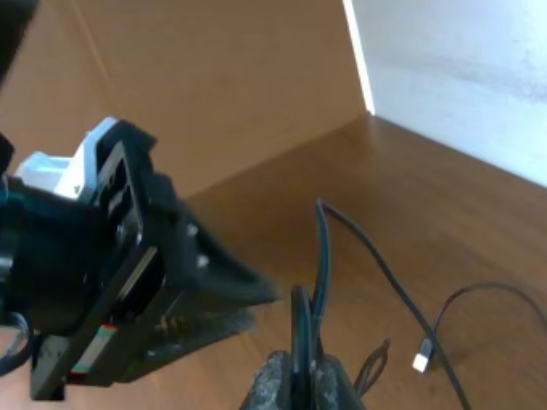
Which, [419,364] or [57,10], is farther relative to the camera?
[57,10]

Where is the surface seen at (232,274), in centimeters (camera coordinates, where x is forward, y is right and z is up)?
(26.3, -2.0, -3.4)

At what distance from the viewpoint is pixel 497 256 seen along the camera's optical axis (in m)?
0.562

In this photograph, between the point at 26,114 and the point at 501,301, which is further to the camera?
the point at 26,114

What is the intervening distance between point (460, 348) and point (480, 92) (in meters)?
0.361

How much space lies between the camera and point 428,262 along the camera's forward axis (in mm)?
585

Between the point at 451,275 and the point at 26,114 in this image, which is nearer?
the point at 451,275

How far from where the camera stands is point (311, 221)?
722mm

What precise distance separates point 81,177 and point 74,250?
0.202ft

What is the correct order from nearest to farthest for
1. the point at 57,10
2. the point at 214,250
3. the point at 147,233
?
the point at 147,233 < the point at 214,250 < the point at 57,10

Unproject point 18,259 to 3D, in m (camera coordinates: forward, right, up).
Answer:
(0.193, -0.091, -0.019)

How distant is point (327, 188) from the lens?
782mm

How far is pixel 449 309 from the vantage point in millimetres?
519

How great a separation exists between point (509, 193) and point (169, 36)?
523 millimetres

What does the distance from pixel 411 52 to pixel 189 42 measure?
0.334m

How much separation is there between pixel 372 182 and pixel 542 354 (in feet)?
1.203

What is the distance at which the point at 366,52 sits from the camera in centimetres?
88.5

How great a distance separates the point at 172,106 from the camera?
81.1 centimetres

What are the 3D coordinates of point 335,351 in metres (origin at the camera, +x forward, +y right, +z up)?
(0.518, 0.062, -0.145)

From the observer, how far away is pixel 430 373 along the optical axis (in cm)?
46.6

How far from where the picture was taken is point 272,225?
29.05 inches

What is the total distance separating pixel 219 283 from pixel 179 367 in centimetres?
36.1

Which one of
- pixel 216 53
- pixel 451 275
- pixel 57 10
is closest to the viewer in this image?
pixel 451 275
